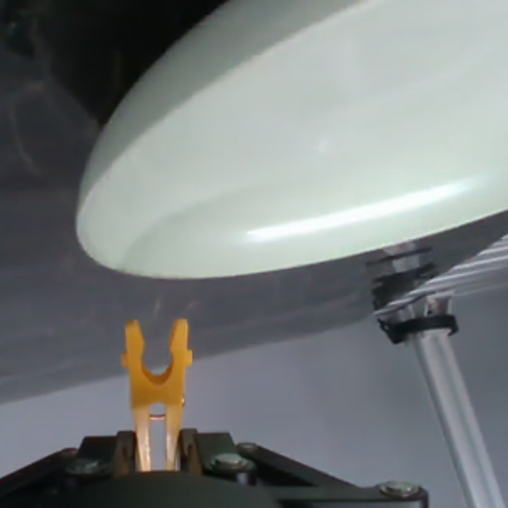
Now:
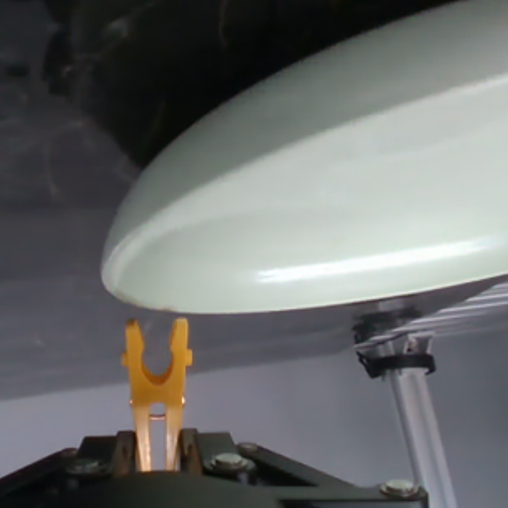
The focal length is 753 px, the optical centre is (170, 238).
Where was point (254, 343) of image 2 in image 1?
[270, 317]
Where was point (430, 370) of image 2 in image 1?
[453, 330]
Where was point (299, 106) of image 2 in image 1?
[239, 32]
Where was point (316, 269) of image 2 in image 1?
[309, 224]
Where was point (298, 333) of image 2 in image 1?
[313, 303]
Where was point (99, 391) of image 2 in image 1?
[125, 382]
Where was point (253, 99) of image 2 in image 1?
[196, 34]
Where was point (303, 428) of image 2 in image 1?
[332, 402]
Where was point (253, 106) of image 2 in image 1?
[196, 41]
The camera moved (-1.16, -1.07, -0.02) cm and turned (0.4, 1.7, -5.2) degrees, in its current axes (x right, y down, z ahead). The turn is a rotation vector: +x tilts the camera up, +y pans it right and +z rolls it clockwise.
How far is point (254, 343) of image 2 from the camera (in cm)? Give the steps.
Same point in image 1: (270, 317)
Lens distortion: small
Corrected for the turn = (270, 317) rotated by (-0.4, -1.7, 5.2) degrees = (240, 330)
Shift in x = 240 - 254 = -14 px
Pixels from centre = 240 - 170 = 70 px
Depth = (focal length · move right - pixels from centre · move ahead) / shift = (753 · (-1.16) - 70 · (-0.02)) / (-14) = (-873.48 - (-1.4)) / (-14) = -872.08 / (-14) = 62.3 cm
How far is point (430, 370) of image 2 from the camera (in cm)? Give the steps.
Same point in image 1: (453, 330)
Lens distortion: small
Corrected for the turn = (453, 330) rotated by (-0.4, -1.7, 5.2) degrees = (418, 358)
Shift in x = 418 - 430 = -12 px
Pixels from centre = 418 - 170 = 248 px
Depth = (focal length · move right - pixels from centre · move ahead) / shift = (753 · (-1.16) - 248 · (-0.02)) / (-12) = (-873.48 - (-4.96)) / (-12) = -868.52 / (-12) = 72.4 cm
